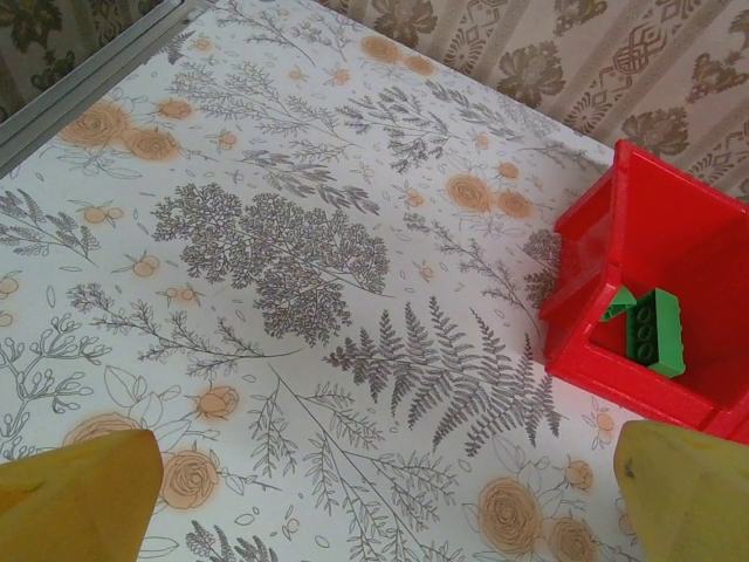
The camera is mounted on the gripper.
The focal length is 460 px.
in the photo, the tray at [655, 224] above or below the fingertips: Above
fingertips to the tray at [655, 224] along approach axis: 28.2 centimetres
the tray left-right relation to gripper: Right
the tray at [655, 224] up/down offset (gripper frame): 4.6 centimetres down
